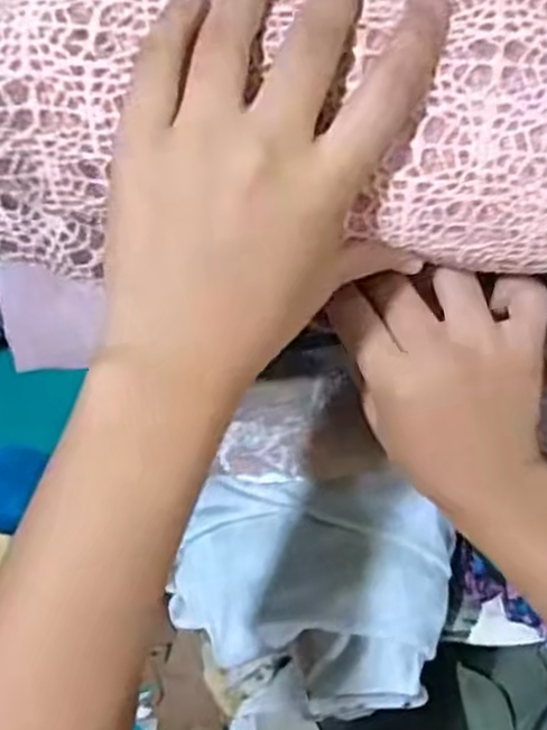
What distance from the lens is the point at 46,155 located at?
29.4 centimetres

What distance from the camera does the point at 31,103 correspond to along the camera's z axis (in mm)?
282

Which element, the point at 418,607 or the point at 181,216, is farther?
the point at 418,607

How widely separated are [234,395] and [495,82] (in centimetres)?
12.7

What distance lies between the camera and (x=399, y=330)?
332 mm

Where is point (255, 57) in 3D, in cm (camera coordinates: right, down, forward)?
(-0.5, -9.8, 26.6)

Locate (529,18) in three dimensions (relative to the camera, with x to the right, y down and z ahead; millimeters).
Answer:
(81, -108, 257)

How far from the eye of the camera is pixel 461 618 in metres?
0.52

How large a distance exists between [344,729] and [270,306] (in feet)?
1.87

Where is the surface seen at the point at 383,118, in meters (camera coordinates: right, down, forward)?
(0.034, -0.075, 0.251)

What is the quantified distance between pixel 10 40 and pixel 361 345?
0.17 m

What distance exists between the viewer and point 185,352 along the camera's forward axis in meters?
0.25

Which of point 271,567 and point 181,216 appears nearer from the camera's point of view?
point 181,216

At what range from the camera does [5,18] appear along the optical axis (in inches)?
10.88

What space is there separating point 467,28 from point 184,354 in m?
0.14

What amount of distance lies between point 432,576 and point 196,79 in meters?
0.33

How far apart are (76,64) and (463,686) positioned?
0.62m

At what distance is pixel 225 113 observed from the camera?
0.25 m

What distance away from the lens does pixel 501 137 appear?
0.26 meters

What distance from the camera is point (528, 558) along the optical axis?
1.033ft
